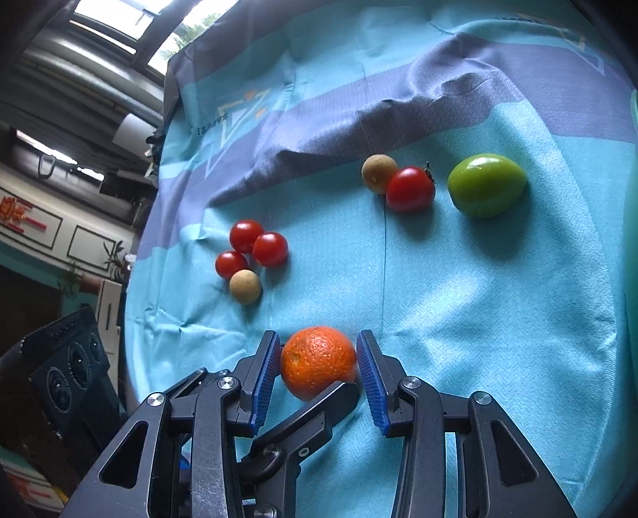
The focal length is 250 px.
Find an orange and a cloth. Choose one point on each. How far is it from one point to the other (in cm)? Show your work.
Orange: pixel (318, 357), depth ≈ 10.6 cm
Cloth: pixel (510, 306), depth ≈ 9.3 cm
Offset in the image plane ≈ 9.7 cm
Depth offset = 10.6 - 9.3 = 1.3 cm
Total distance = sqrt(offset in the image plane^2 + depth offset^2) = sqrt(9.7^2 + 1.3^2) = 9.8 cm
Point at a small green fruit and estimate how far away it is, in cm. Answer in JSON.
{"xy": [486, 184], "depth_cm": 9.3}
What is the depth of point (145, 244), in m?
0.42
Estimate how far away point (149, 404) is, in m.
0.06
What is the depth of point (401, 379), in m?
0.08
